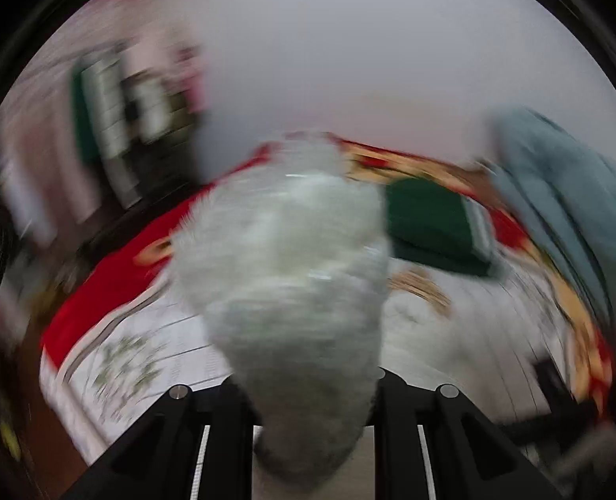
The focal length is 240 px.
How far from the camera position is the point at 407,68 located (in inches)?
30.43

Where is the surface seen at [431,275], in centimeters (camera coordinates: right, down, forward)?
(22.6, 4.5, 39.9)

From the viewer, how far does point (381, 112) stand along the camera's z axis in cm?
95.6

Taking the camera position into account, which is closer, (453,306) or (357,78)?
(453,306)

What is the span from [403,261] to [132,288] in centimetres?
52.8

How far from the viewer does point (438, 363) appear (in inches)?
10.55

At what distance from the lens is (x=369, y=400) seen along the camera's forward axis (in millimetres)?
67

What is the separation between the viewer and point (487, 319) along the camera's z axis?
31.5cm

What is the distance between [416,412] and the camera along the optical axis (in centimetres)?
5.8

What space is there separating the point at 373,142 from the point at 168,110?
111.6 cm

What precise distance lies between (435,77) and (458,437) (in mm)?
1183

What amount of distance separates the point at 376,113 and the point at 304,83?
1.264 ft

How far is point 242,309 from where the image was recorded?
0.219 ft

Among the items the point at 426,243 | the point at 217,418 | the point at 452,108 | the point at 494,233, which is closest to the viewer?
the point at 217,418

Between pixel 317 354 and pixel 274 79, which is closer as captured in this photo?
pixel 317 354

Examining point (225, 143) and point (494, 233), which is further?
point (225, 143)

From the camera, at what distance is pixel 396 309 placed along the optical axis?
34.6 cm

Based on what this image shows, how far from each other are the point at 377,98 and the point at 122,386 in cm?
127.2

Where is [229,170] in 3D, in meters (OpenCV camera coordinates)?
(-0.526, -0.534, 1.498)

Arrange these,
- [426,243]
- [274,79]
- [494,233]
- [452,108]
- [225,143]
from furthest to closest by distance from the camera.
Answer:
[225,143], [274,79], [452,108], [494,233], [426,243]

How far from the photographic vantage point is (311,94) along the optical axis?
3.385 ft

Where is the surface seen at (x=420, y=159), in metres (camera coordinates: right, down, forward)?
(0.500, -0.416, 0.953)

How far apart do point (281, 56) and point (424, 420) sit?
4.534 ft
